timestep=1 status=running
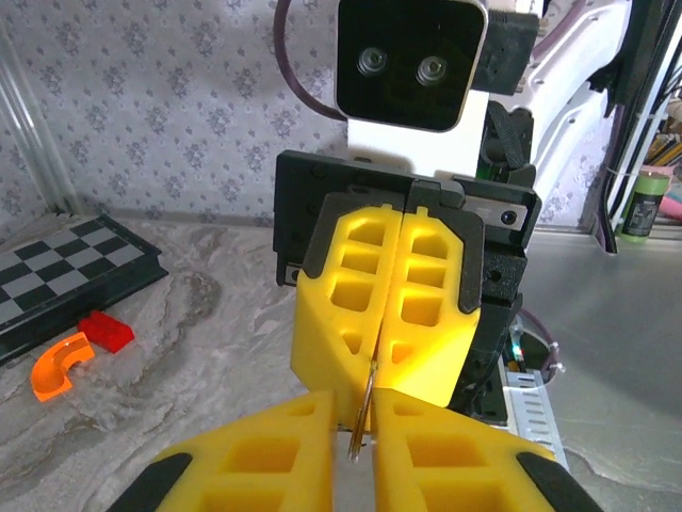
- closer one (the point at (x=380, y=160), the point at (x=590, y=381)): the point at (x=380, y=160)
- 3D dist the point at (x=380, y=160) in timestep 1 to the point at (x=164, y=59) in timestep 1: 653 mm
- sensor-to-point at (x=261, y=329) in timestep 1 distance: 536 mm
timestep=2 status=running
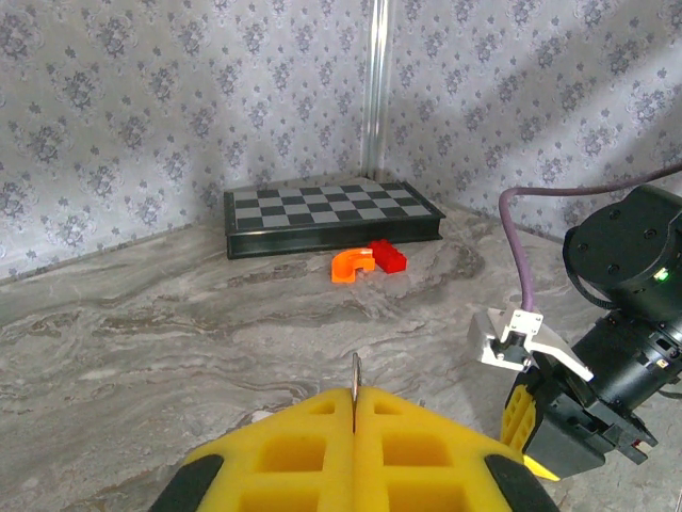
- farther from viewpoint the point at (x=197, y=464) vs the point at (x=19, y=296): the point at (x=19, y=296)
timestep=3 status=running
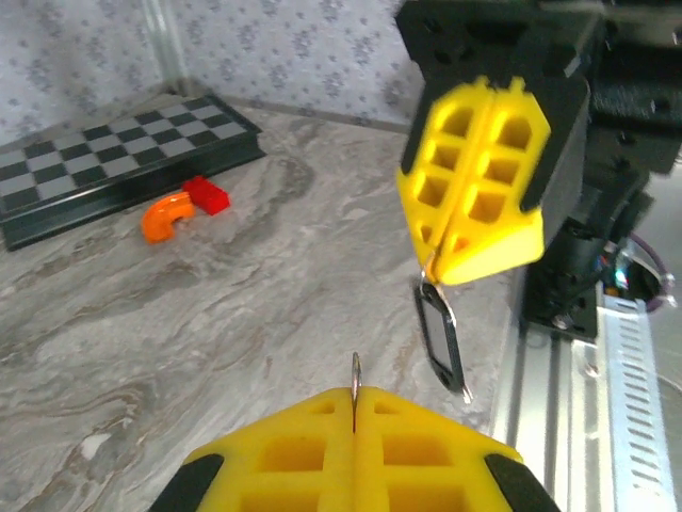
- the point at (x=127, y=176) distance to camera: 536 mm
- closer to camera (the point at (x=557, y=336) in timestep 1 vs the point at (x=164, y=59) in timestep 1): the point at (x=557, y=336) in timestep 1
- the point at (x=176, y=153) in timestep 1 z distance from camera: 766 mm
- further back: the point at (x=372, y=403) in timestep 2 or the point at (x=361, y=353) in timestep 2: the point at (x=361, y=353) in timestep 2
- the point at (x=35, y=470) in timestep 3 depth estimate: 316 mm
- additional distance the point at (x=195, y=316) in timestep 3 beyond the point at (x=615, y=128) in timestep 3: 274 mm
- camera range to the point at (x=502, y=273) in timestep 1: 163 mm
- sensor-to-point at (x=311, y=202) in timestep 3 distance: 559 mm
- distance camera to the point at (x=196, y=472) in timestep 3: 60 mm
